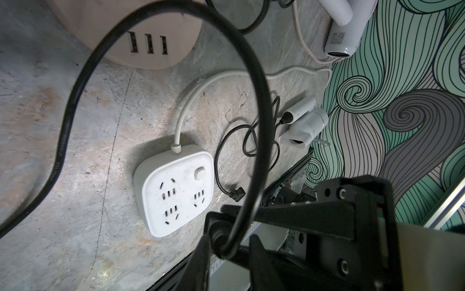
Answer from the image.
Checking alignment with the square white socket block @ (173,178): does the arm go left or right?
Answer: Left.
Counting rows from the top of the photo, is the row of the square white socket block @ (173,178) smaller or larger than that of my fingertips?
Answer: Smaller.
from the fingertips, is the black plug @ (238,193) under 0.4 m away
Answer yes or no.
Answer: Yes.
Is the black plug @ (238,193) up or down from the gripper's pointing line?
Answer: Down.
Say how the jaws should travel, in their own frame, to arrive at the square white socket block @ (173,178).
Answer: 0.064 m to the left, then 0.024 m down, then 0.090 m forward.
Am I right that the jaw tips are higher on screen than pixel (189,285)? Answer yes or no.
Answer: Yes.
